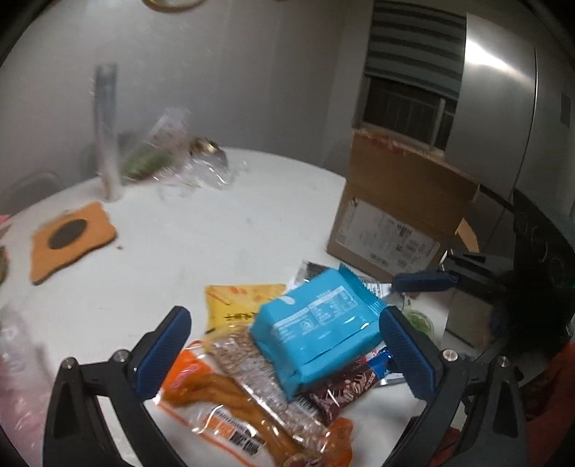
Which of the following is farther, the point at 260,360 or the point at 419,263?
the point at 419,263

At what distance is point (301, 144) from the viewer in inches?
72.75

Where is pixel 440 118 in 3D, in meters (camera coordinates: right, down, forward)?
(1.269, -0.968, 1.353)

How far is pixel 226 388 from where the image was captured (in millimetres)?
142

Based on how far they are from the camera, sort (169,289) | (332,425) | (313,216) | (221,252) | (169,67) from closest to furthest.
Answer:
(332,425), (169,289), (221,252), (313,216), (169,67)

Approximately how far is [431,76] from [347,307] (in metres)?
1.987

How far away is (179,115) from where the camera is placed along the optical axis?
0.416 m

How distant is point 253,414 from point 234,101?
56.05 inches

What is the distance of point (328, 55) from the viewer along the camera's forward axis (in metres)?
1.467

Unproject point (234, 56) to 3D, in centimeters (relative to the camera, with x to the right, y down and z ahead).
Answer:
(-30.2, -102.6, 96.5)

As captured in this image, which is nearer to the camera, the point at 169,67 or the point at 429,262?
the point at 429,262

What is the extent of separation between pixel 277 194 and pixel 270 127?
3.974 ft

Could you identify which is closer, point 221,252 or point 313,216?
point 221,252

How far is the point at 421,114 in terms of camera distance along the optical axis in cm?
145.8

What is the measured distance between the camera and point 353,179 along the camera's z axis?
0.258m

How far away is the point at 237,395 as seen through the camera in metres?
0.138

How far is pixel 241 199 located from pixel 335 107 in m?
1.852

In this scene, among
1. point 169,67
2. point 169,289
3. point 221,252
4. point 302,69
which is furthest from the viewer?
point 302,69

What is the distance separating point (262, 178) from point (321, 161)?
5.763ft

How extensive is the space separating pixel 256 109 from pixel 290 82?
0.378 m

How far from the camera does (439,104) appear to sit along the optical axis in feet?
4.297

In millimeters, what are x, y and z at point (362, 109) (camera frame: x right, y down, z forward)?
(675, -1130, 1728)

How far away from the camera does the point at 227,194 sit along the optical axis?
455 millimetres
